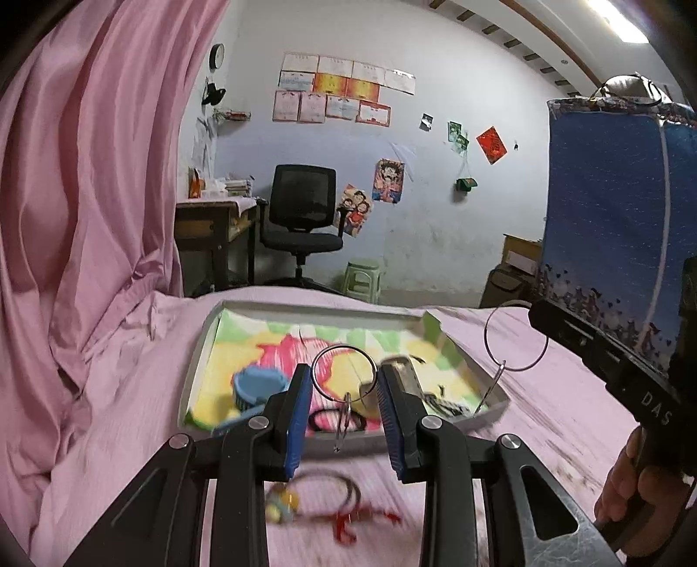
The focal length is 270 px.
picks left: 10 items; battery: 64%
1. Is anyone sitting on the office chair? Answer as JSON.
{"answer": "no"}
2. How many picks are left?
10 items
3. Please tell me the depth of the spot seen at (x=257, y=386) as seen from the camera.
0.228 m.
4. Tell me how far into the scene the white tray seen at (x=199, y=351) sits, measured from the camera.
0.265 m.
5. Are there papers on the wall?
Yes, there are several papers stuck on the wall.
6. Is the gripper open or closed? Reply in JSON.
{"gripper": "open"}
